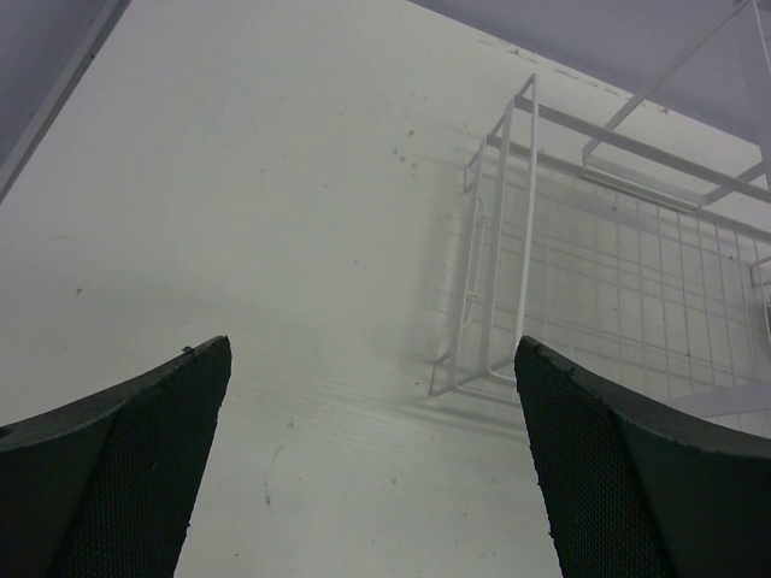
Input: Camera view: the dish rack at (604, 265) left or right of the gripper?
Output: The dish rack at (604, 265)? right.
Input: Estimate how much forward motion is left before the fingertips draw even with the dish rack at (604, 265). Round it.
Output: 28 cm more.
